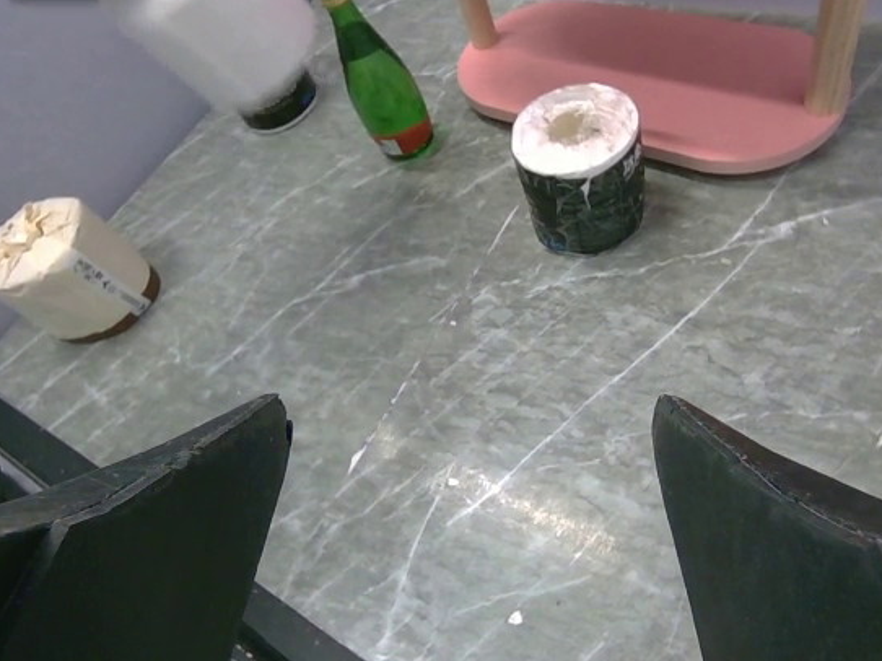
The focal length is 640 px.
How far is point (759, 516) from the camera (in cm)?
8.9
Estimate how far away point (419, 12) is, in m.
0.84
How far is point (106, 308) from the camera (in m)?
0.64
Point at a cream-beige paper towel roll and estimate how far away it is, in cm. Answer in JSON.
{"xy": [57, 262], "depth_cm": 58.7}
